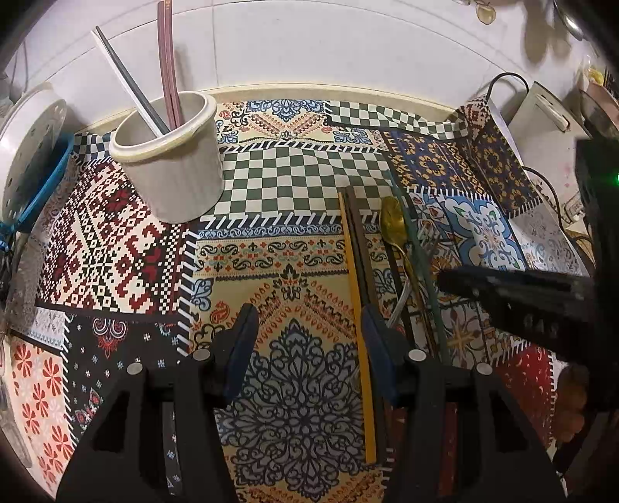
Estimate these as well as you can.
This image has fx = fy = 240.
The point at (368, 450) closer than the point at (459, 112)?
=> Yes.
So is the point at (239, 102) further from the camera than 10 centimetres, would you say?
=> Yes.
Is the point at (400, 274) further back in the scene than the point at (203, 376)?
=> Yes.
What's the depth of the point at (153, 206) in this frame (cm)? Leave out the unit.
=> 17.1
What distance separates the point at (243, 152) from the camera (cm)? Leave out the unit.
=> 24.9
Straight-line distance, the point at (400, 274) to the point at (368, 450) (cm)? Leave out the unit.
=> 14.7
